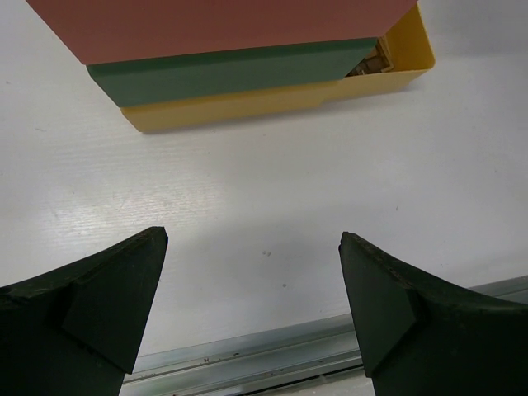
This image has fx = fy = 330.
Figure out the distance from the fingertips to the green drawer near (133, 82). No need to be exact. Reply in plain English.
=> Straight-line range from the fingertips to the green drawer: 6 inches.
